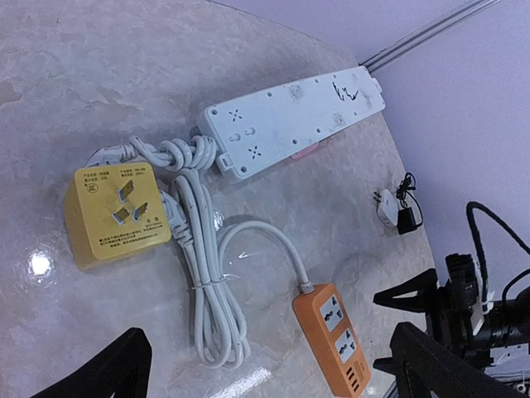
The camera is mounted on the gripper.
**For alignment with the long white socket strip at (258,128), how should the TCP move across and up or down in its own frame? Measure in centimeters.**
0.7 cm to the left, then 2.3 cm up.

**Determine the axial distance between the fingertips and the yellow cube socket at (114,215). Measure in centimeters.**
8.5 cm.

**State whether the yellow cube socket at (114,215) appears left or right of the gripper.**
Left.

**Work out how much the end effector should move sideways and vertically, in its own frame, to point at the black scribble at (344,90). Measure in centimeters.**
11.0 cm to the right, then 5.7 cm up.

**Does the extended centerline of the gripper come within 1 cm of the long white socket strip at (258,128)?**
No.

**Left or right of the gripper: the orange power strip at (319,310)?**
Right.

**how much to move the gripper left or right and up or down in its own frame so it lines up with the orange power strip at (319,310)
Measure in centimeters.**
5.9 cm to the right, then 15.6 cm down.

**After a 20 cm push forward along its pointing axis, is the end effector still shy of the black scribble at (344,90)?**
Yes.

